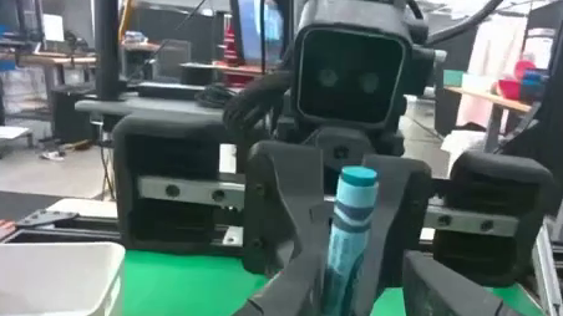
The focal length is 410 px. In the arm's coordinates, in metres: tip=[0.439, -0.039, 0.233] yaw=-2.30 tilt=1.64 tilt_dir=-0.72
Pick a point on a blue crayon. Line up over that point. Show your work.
Blue crayon: at (355, 195)
Spot straight below the gripper: (360, 296)
Offset right in the picture ~ -0.006 m
Offset up in the picture ~ -0.013 m, ignoring height (the point only appears above the landing spot because of the viewpoint)
Picture right, in the arm's axes = (cos(yaw), sin(yaw)) = (cos(-2.30), sin(-2.30)) = (-0.666, -0.746)
Picture up, in the arm's axes = (-sin(yaw), cos(yaw)) = (0.746, -0.666)
Move = offset right * picture right + offset up * picture up = -0.006 * (-0.666, -0.746) + (-0.013) * (0.746, -0.666) = (-0.006, 0.013) m
Target = tip + move = (0.439, -0.039) + (-0.006, 0.013) = (0.433, -0.026) m
Length of the move = sqrt((-0.006)**2 + 0.013**2) = 0.014 m
Already lined up (within 0.02 m)? 0.014 < 0.02, so yes
